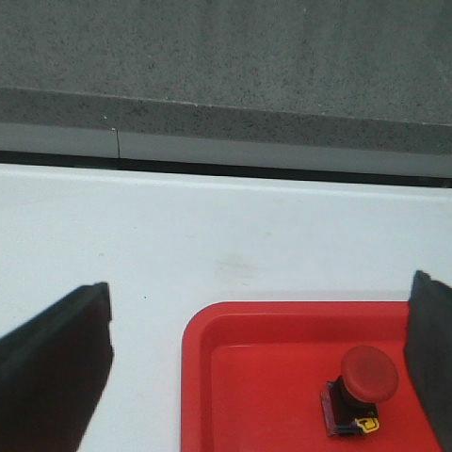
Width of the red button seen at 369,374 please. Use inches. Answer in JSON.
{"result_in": 1.4}
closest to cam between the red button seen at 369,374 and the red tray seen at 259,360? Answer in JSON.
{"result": "red button"}
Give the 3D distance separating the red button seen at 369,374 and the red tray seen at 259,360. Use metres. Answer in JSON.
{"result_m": 0.107}
